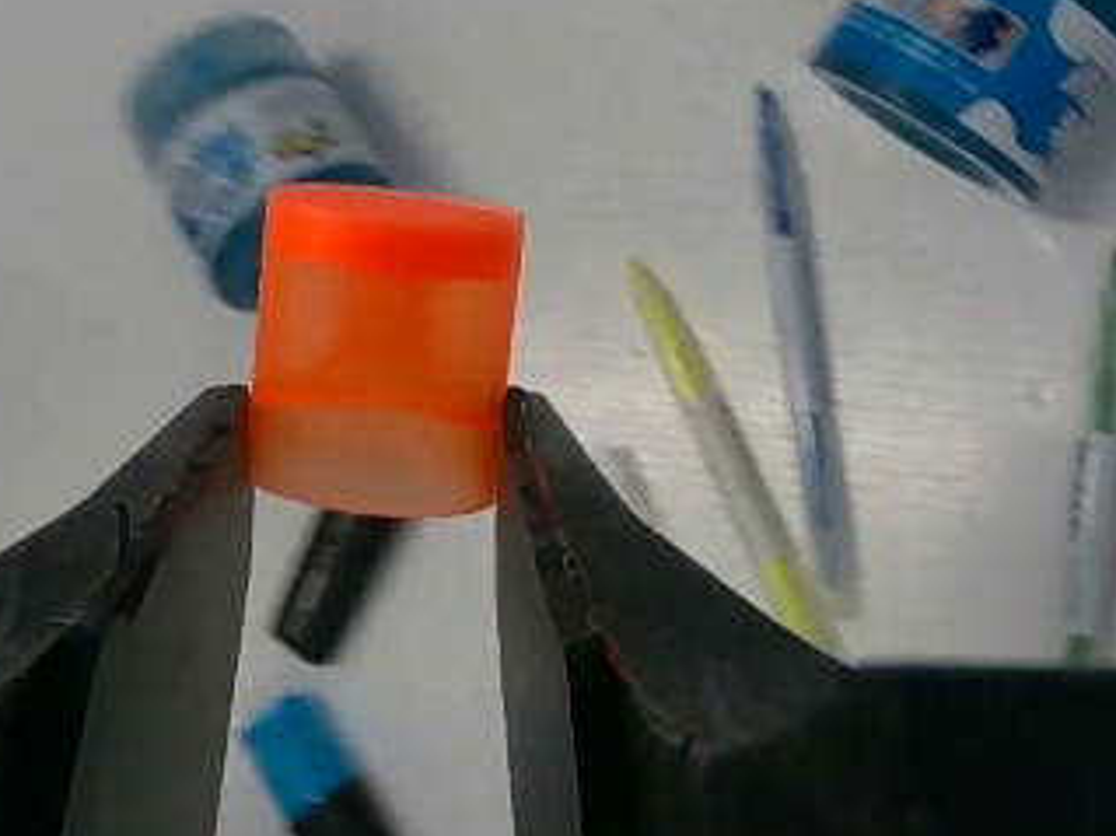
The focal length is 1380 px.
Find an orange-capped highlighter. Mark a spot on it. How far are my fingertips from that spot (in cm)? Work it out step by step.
Where the fingertips would meet: at (371, 428), depth: about 14.9 cm
Orange-capped highlighter: at (390, 288), depth: about 13.3 cm
Forward = object depth - fingertip depth = 13.3 - 14.9 = -1.6 cm
Right of the fingertips: about 0.2 cm
Down from the fingertips: about -1.6 cm
Distance = sqrt(forward^2 + right^2 + down^2) = sqrt((-1.6)^2 + 0.2^2 + (-1.6)^2) = 2.3 cm
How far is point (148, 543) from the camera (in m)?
0.100
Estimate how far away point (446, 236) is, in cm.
13.4
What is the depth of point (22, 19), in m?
0.551
